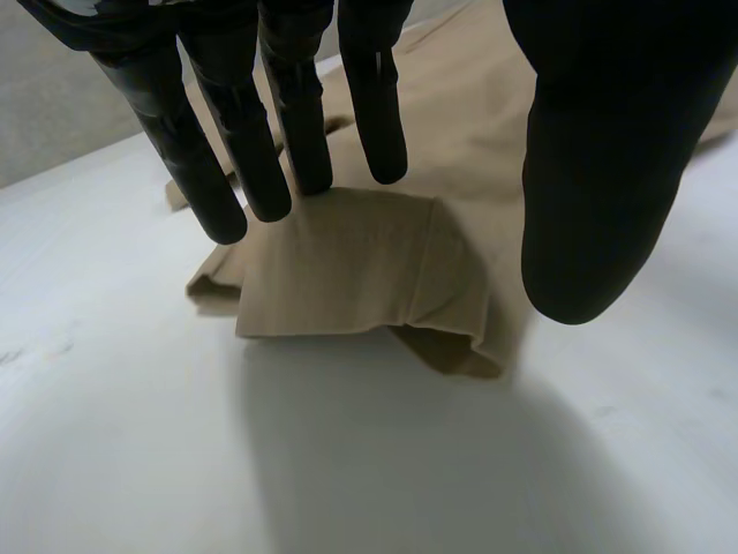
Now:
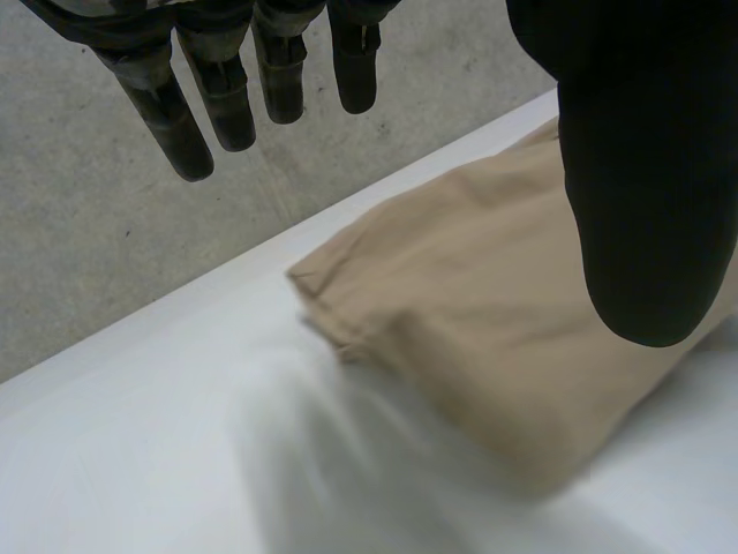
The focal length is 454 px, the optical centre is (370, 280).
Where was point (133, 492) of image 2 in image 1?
[111, 233]
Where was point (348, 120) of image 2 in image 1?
out of view
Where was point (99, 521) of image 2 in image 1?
[87, 245]
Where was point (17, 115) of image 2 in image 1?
out of view
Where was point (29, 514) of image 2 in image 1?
[45, 243]
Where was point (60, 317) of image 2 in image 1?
[76, 128]
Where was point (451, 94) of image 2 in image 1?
out of view
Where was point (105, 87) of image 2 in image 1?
out of view
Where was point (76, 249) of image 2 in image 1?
[89, 66]
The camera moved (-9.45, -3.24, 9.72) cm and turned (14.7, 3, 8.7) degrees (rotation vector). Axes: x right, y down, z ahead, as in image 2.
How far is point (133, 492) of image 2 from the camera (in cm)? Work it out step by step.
Match in image 1: (111, 233)
Lens distortion: small
Without the rotation = (111, 233) rotated by (-14.7, -3, -8.7) degrees = (78, 394)
Disparity in y = 394 - 492 = -98 px
Pixels from centre = 394 - 280 = 114 px
Depth = (focal length * move down - pixels from centre * move ahead) / disparity = (454 * (-3.24) - 114 * 9.72) / (-98) = (-1470.96 - 1108.08) / (-98) = -2579.04 / (-98) = 26.3 cm
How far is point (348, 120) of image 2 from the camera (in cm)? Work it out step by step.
Match in image 1: out of view, so can't triangulate
Depth by eye: about 72.2 cm
